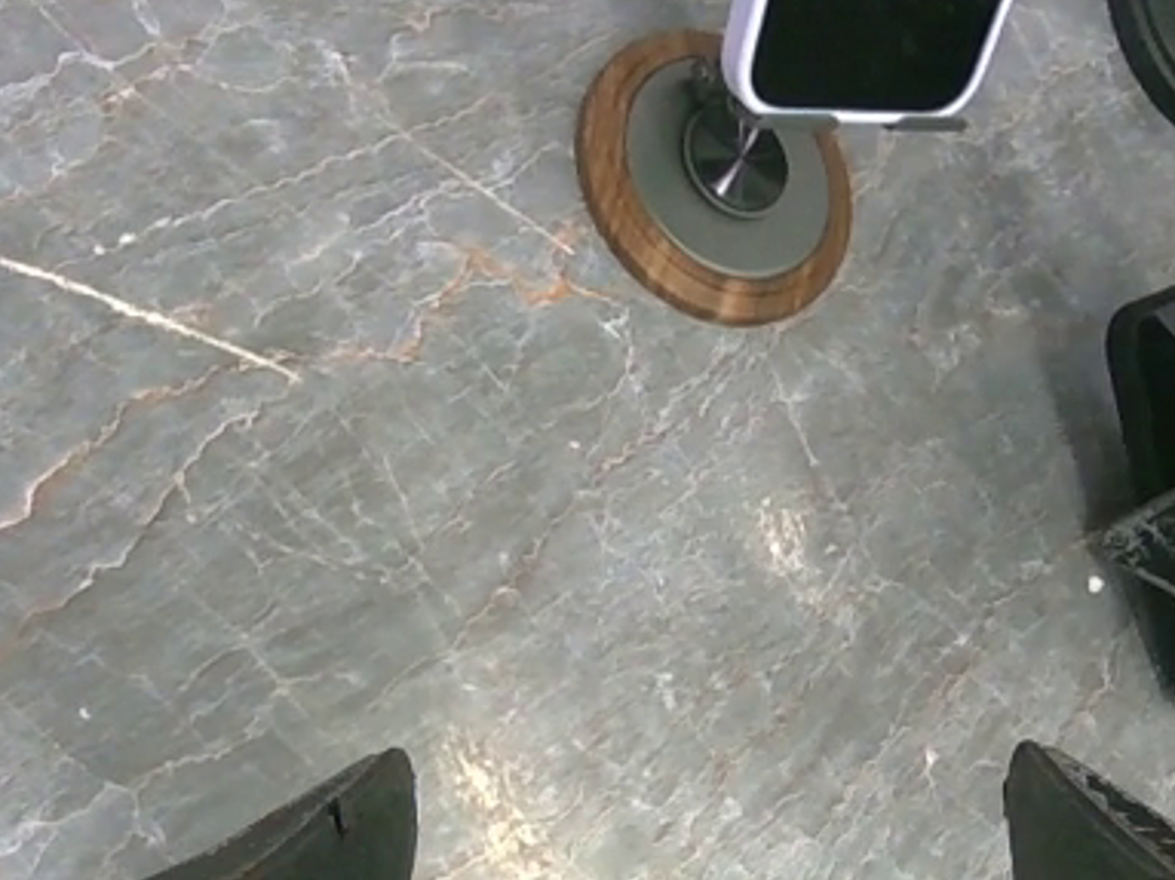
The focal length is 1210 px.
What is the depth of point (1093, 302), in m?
0.449
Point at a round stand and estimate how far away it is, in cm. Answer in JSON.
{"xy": [722, 210], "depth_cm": 36.0}
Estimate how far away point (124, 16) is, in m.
0.296
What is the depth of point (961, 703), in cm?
39.2
